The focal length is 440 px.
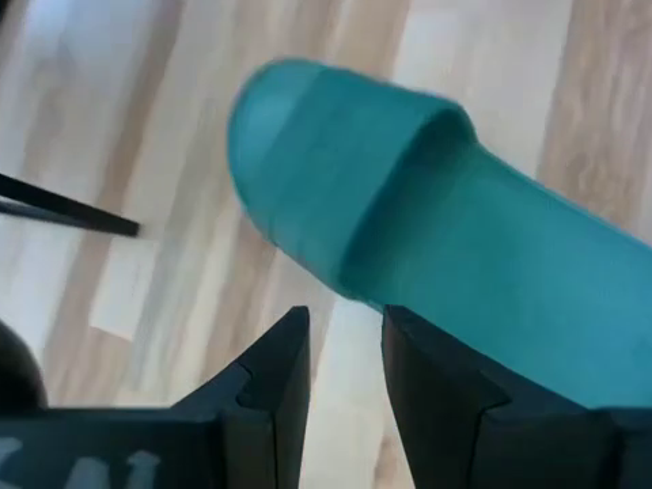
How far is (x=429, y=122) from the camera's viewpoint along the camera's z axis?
0.188 m

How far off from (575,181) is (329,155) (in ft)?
0.406

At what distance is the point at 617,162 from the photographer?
21.7 cm

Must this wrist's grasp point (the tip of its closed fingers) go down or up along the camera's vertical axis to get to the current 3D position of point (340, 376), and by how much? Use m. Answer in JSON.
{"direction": "down", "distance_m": 0.052}

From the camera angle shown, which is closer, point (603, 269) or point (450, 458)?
point (450, 458)

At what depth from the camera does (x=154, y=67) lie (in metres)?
0.333

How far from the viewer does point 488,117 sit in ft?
0.793

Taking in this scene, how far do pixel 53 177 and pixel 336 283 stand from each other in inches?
11.11

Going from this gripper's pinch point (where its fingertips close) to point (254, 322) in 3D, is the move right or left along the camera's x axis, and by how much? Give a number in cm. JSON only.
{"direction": "left", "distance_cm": 4.9}

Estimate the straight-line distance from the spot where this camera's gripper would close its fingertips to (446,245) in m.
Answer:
0.114

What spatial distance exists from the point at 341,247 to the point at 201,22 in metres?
0.239

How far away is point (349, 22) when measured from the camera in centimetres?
28.2

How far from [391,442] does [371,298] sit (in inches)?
3.06

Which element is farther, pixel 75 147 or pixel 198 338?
pixel 75 147

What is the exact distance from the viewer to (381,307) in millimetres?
211

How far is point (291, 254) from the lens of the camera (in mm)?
215

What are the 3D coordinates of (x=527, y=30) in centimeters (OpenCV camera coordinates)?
(11.0, -11.7, 24.4)

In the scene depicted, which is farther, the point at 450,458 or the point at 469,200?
the point at 469,200

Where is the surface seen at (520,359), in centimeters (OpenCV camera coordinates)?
(8.2, 4.9, 18.8)

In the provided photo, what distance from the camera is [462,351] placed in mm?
80

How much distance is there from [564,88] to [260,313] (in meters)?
0.206

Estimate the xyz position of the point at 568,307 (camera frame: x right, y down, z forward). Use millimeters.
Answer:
(101, 27, 187)

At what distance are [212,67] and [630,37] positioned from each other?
25.2 centimetres

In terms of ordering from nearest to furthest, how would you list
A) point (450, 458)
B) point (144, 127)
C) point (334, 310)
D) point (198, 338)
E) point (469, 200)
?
point (450, 458), point (469, 200), point (334, 310), point (198, 338), point (144, 127)

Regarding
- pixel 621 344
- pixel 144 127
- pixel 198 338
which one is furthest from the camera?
pixel 144 127

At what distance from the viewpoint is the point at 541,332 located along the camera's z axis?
0.617 feet

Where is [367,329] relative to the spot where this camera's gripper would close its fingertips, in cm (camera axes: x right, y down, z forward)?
(1.7, 2.6, 13.1)
